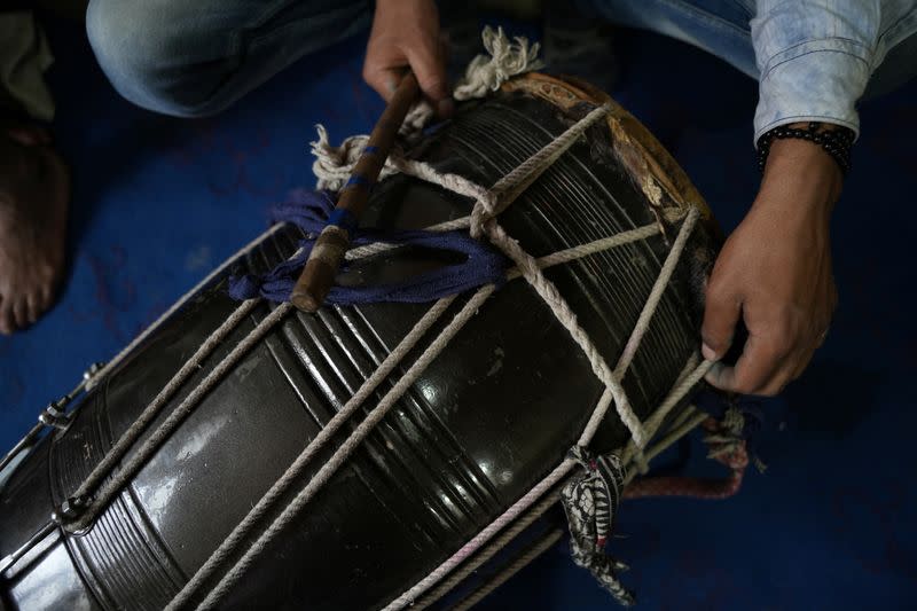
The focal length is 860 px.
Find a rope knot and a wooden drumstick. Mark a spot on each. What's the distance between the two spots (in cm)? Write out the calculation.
Rope knot: at (595, 516), depth ≈ 60.6 cm
Wooden drumstick: at (352, 202), depth ≈ 58.3 cm
Offset in the image plane ≈ 27.6 cm
Depth offset = 60.6 - 58.3 = 2.3 cm
Total distance = √(offset in the image plane² + depth offset²) = √(27.6² + 2.3²) = 27.7 cm
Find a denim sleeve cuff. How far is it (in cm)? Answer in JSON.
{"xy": [813, 85], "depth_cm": 60.5}
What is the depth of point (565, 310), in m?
0.592
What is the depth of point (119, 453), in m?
0.622
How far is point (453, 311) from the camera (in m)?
0.598
